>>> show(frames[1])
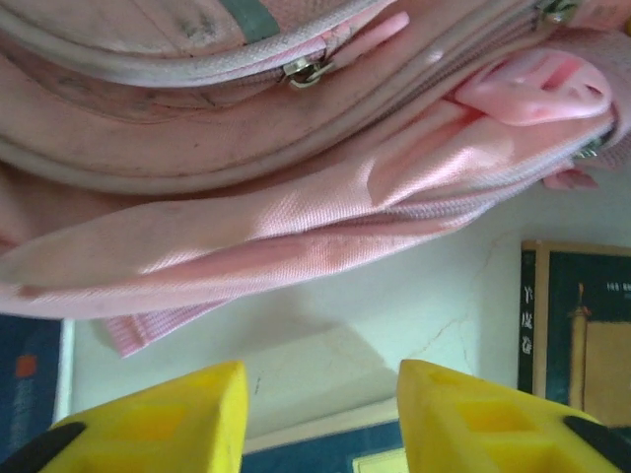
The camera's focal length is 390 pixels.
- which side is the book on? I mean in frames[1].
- Right.
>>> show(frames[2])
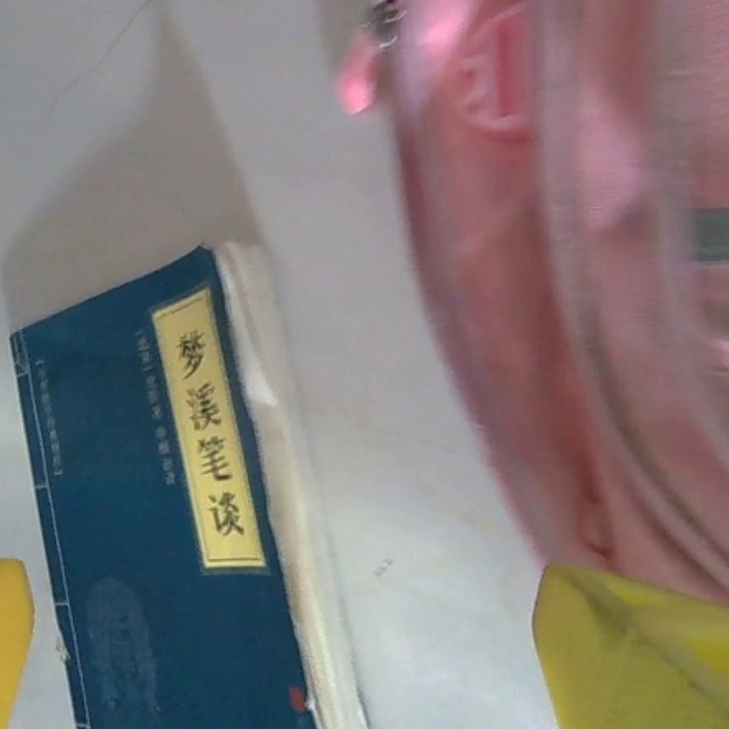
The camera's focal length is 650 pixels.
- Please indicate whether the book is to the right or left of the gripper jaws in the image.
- Left.
